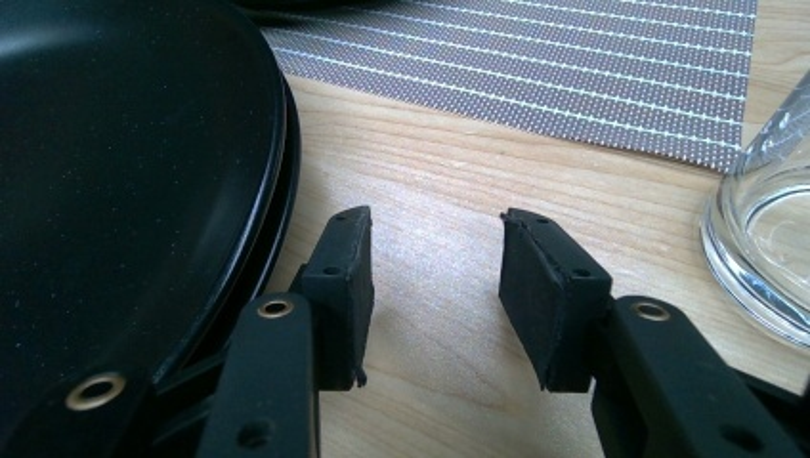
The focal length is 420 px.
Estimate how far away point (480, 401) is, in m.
0.101
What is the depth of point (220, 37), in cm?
13.9
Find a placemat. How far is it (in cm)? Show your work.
Position in the image: (618, 73)
Endpoints: (339, 84), (746, 84)
Size in pixels = 746 - 339 = 407 px
Actual size: about 14.9 cm
Depth = focal length * actual size / size in pixels = 420 * 14.9 / 407 = 15.4 cm
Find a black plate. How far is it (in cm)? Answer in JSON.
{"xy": [149, 149], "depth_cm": 13.8}
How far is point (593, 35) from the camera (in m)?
0.168
